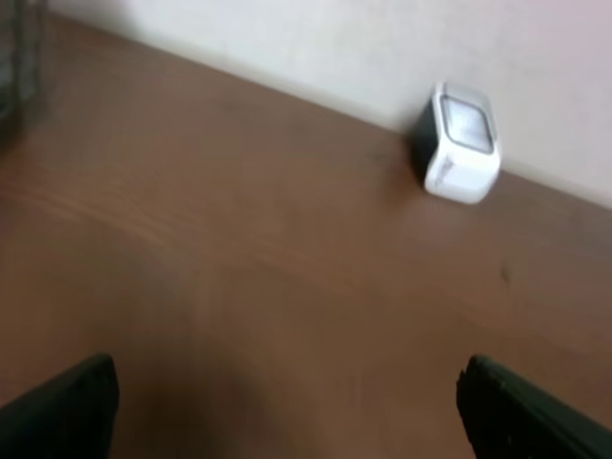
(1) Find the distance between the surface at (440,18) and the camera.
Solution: 526 mm
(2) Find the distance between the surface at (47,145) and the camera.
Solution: 336 mm
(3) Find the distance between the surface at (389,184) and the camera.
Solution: 497 mm
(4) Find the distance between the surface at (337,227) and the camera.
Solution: 398 mm
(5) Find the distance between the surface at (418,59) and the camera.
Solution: 559 mm
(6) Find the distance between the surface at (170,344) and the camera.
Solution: 249 mm
